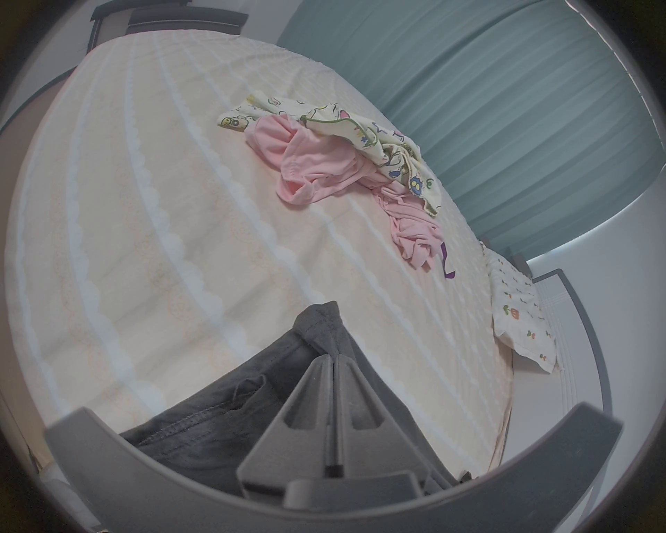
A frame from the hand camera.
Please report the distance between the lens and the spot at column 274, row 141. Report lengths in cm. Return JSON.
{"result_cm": 18.7}
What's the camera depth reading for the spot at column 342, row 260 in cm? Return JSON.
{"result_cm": 20.9}
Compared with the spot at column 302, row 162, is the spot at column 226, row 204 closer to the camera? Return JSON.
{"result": true}
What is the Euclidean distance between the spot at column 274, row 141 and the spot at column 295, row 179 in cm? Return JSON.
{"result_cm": 6.1}
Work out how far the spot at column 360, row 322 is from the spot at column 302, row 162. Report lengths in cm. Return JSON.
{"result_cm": 19.9}
